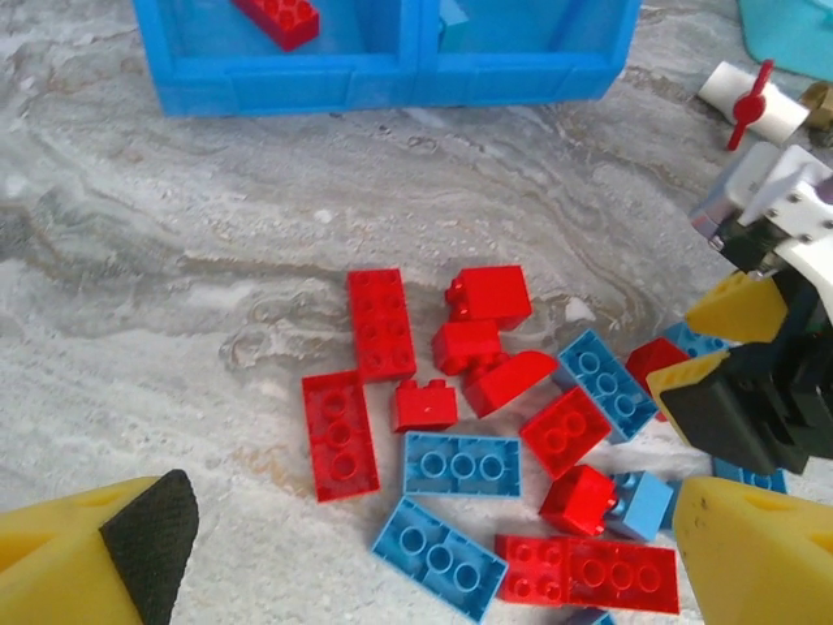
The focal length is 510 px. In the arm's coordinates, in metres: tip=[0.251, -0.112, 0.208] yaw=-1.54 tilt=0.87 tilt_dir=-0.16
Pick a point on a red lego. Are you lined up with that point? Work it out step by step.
Red lego: at (342, 455)
Going straight down, the gripper lands at: (351, 522)
Gap right in the image ≈ -0.007 m
Gap up in the image ≈ 0.031 m
Image right, in the arm's axes = (cos(yaw), sin(yaw)) = (cos(-1.54), sin(-1.54)) = (0.031, -1.000)
Image up, in the arm's axes = (-sin(yaw), cos(yaw)) = (1.000, 0.031)
Move = gap right × image right + gap up × image up = -0.007 × (0.031, -1.000) + 0.031 × (1.000, 0.031) = (0.031, 0.008) m
Target = tip + move = (0.251, -0.112) + (0.031, 0.008) = (0.282, -0.104) m
Length of the move = √(0.031² + 0.008²) = 0.032 m
Lined up (within 0.02 m)? 0.032 ≥ 0.02, so no
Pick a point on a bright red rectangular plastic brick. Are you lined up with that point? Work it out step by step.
Bright red rectangular plastic brick: at (568, 429)
Going straight down, the gripper lands at: (351, 522)
Gap right in the image ≈ 0.119 m
Gap up in the image ≈ 0.049 m
Image right, in the arm's axes = (cos(yaw), sin(yaw)) = (cos(-1.54), sin(-1.54)) = (0.031, -1.000)
Image up, in the arm's axes = (-sin(yaw), cos(yaw)) = (1.000, 0.031)
Move = gap right × image right + gap up × image up = 0.119 × (0.031, -1.000) + 0.049 × (1.000, 0.031) = (0.053, -0.117) m
Target = tip + move = (0.251, -0.112) + (0.053, -0.117) = (0.304, -0.229) m
Length of the move = √(0.053² + (-0.117)²) = 0.128 m
Lined up (within 0.02 m)? 0.128 ≥ 0.02, so no
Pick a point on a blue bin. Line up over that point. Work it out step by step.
Blue bin: at (380, 55)
Going straight down, the gripper lands at: (351, 522)
Gap right in the image ≈ -0.001 m
Gap up in the image ≈ 0.262 m
Image right, in the arm's axes = (cos(yaw), sin(yaw)) = (cos(-1.54), sin(-1.54)) = (0.031, -1.000)
Image up, in the arm's axes = (-sin(yaw), cos(yaw)) = (1.000, 0.031)
Move = gap right × image right + gap up × image up = -0.001 × (0.031, -1.000) + 0.262 × (1.000, 0.031) = (0.262, 0.009) m
Target = tip + move = (0.251, -0.112) + (0.262, 0.009) = (0.513, -0.103) m
Length of the move = √(0.262² + 0.009²) = 0.262 m
Lined up already (within 0.02 m)? 0.262 ≥ 0.02, so no
